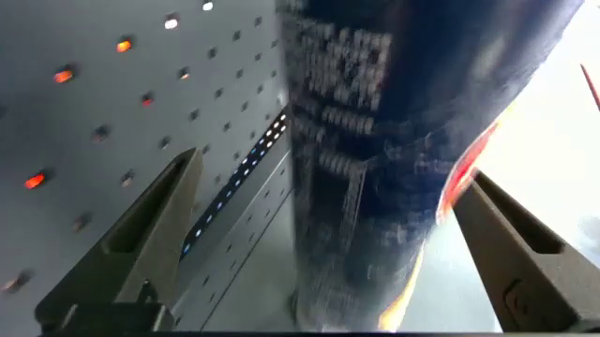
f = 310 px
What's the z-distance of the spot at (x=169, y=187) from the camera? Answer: The camera is 3.9in from the spot at (x=169, y=187).
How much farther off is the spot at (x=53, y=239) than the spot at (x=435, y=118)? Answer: It's 2.2in farther away.
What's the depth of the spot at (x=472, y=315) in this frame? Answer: The depth is 8.0in.
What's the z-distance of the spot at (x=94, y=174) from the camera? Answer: It's about 5.0in away.
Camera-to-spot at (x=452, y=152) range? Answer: Maybe 2.7in.
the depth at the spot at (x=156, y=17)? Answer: Roughly 5.3in from the viewpoint.
